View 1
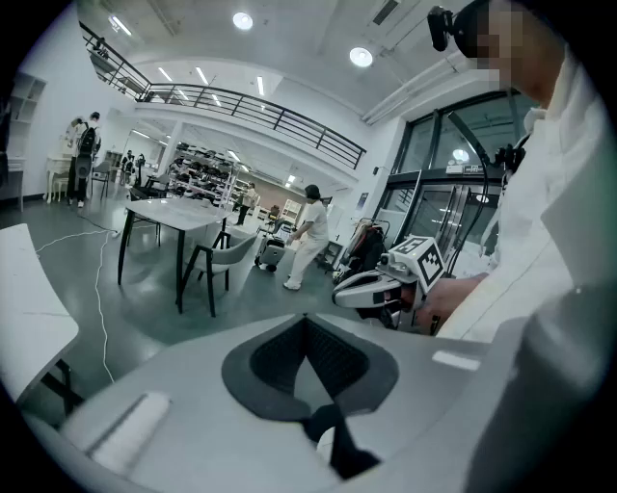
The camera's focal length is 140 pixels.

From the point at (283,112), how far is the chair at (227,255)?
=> 469 centimeters
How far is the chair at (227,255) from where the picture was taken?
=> 107 centimeters
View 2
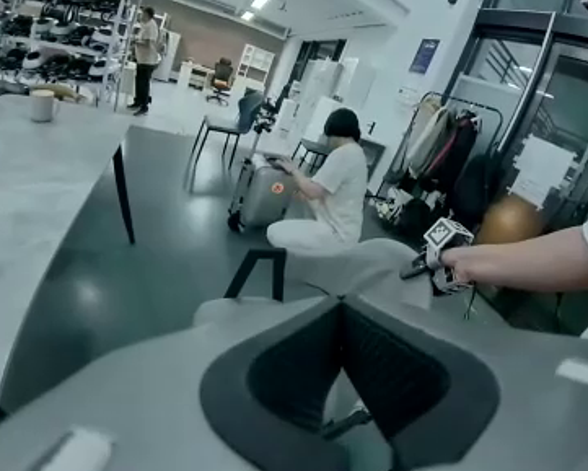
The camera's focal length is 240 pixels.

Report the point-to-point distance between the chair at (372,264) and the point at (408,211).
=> 159 centimeters
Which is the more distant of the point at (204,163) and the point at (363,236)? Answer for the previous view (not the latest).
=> the point at (204,163)
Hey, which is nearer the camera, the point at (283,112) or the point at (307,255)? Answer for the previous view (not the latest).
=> the point at (307,255)
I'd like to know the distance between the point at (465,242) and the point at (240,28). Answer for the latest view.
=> 570 centimeters
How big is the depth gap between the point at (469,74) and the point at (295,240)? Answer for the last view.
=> 32 centimeters
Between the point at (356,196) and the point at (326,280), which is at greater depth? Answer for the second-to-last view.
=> the point at (356,196)
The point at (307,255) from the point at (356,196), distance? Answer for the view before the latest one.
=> 294 centimeters
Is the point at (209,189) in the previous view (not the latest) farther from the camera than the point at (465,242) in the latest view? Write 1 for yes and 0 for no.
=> 1
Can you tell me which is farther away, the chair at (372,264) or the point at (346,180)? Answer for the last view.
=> the point at (346,180)
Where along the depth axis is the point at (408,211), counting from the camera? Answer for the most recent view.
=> 201 centimeters
